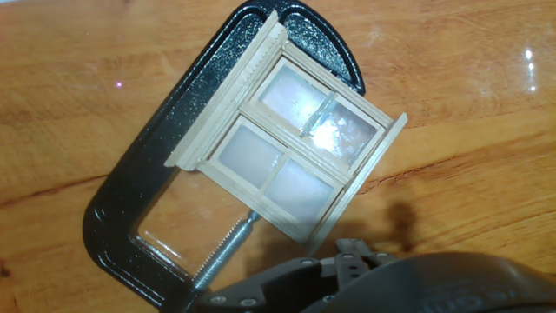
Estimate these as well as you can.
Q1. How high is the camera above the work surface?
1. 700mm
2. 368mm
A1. 2.

